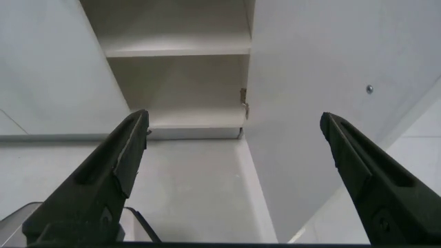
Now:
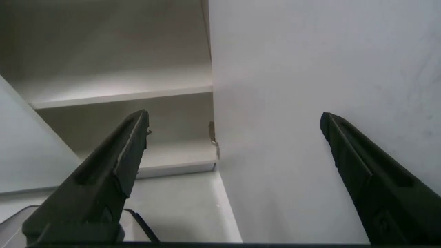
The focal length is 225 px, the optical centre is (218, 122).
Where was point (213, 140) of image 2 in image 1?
[244, 102]
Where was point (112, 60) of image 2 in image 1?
[168, 25]
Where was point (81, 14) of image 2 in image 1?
out of view
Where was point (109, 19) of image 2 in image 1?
out of view
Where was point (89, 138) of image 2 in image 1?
[135, 97]
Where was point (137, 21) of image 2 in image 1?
out of view
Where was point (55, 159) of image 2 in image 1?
[110, 108]
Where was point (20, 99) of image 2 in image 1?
[100, 47]
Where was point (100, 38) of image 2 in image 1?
[158, 10]
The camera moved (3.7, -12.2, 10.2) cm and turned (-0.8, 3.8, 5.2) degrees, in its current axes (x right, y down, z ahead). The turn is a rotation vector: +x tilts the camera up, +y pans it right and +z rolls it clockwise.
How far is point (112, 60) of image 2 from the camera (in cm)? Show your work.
In image 1: (168, 25)
Lens distortion: small
Without the rotation = (168, 25) rotated by (0.8, -3.8, -5.2) degrees = (143, 25)
Shift in y = 25 - 60 = -35 px
Pixels from centre = 25 - 122 = -97 px
Depth = (focal length · move down - pixels from centre · move ahead) / shift = (225 · (-12.2) - (-97) · 10.2) / (-35) = (-2745 - (-989.4)) / (-35) = -1755.6 / (-35) = 50.2 cm
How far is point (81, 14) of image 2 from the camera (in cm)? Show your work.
In image 1: out of view, so can't triangulate
Depth ≈ 62.2 cm
